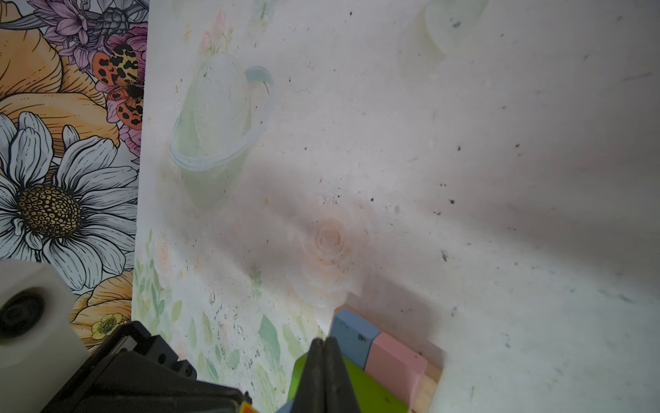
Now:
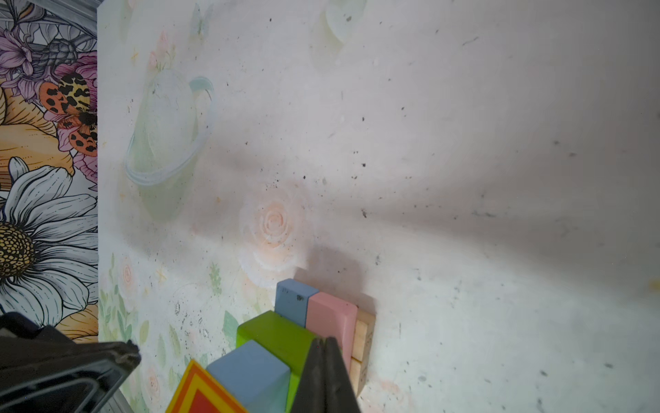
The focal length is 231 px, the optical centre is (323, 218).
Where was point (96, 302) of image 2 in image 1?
[131, 269]
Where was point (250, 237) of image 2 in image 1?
[300, 248]
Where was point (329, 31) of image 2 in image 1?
[426, 36]
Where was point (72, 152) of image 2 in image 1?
[119, 124]
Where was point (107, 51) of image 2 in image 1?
[158, 25]
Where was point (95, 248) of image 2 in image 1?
[133, 219]
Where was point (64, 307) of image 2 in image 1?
[103, 270]
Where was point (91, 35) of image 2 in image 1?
[143, 5]
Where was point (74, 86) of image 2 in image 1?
[124, 57]
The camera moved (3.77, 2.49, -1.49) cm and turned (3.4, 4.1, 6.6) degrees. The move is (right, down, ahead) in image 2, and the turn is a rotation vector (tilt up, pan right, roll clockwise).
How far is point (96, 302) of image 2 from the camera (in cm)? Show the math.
In image 1: (131, 269)
Lens distortion: small
Corrected for the turn = (131, 269) rotated by (-3.4, -4.1, -6.6) degrees = (106, 312)
Disparity in x = 106 - 96 = 10 px
Pixels from centre = 106 - 323 = -217 px
Depth = (focal length * move right - pixels from centre * move ahead) / disparity = (231 * 3.77 - (-217) * (-1.49)) / 10 = (870.87 - 323.33) / 10 = 547.54 / 10 = 54.8 cm
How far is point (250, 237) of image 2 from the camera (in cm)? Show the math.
In image 1: (300, 248)
Lens distortion: small
Corrected for the turn = (300, 248) rotated by (-3.4, -4.1, -6.6) degrees = (287, 266)
Disparity in x = 287 - 250 = 37 px
Pixels from centre = 287 - 323 = -36 px
Depth = (focal length * move right - pixels from centre * move ahead) / disparity = (231 * 3.77 - (-36) * (-1.49)) / 37 = (870.87 - 53.64) / 37 = 817.23 / 37 = 22.1 cm
